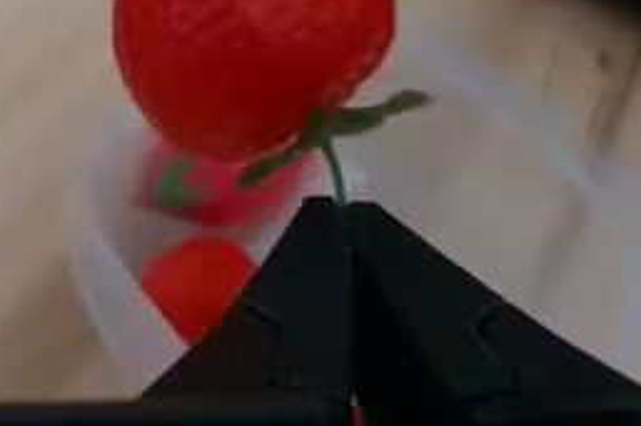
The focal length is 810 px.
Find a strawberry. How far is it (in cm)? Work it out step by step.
Position in the image: (193, 280)
Endpoints: (163, 314), (233, 243)
Size in pixels = √((233 − 163)² + (314 − 243)²) = 100 px
True size ≈ 3.0 cm
Depth = focal length × true size ÷ size in pixels = 810 × 3.0 ÷ 100 = 24.3 cm
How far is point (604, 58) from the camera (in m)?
0.411
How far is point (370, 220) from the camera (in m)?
0.098
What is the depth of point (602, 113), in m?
0.383
